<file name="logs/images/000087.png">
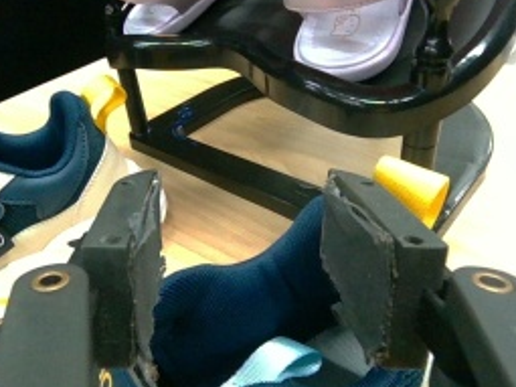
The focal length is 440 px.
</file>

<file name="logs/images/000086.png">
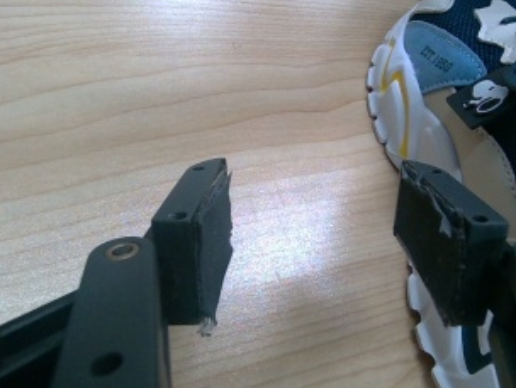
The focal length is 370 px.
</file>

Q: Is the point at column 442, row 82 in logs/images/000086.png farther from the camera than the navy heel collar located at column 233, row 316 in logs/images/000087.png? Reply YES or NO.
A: NO
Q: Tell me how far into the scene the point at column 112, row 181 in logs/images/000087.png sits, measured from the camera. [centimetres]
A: 26.0
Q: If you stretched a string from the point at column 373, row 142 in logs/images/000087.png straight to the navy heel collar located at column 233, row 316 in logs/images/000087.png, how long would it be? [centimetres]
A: 25.0
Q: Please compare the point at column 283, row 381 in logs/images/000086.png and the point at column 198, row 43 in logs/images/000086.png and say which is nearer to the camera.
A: point at column 283, row 381 in logs/images/000086.png
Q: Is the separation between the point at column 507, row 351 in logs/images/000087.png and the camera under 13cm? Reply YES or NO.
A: YES
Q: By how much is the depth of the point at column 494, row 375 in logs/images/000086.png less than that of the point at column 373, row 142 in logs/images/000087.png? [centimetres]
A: 28.2
